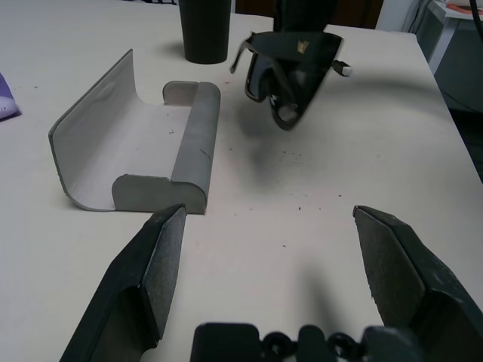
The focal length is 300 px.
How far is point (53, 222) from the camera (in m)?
0.173
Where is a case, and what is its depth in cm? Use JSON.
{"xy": [152, 161], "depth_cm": 22.3}
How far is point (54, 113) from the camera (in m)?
0.276
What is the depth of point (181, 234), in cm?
11.8
